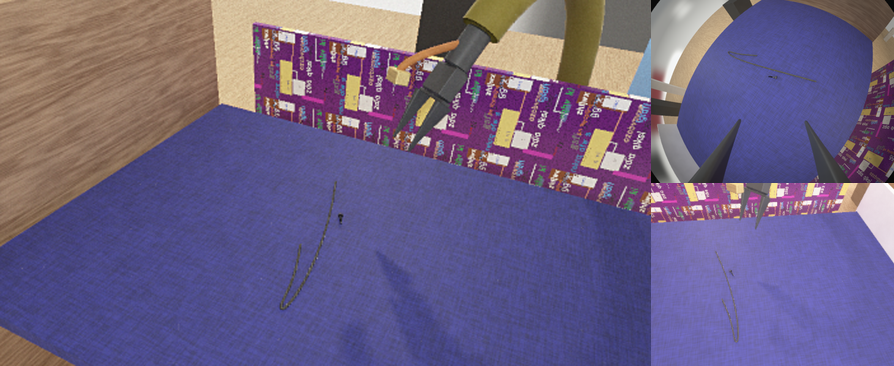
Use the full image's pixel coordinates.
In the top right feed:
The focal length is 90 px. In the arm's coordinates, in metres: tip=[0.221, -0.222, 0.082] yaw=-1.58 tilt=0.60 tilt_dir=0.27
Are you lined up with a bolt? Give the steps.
Bolt: pixel (773, 77)
Going straight down, the gripper lands at: (782, 114)
Offset right in the picture ≈ -0.029 m
Offset up in the picture ≈ 0.109 m
Picture right, in the arm's axes = (cos(yaw), sin(yaw)) = (cos(-1.58), sin(-1.58)) = (-0.009, -1.000)
Picture up, in the arm's axes = (-sin(yaw), cos(yaw)) = (1.000, -0.009)
Move = offset right × picture right + offset up × picture up = -0.029 × (-0.009, -1.000) + 0.109 × (1.000, -0.009) = (0.109, 0.028) m
Target = tip + move = (0.221, -0.222) + (0.109, 0.028) = (0.330, -0.194) m
Distance to move = √(0.109² + 0.028²) = 0.113 m
Lined up (within 0.02 m)? 0.113 ≥ 0.02, so no
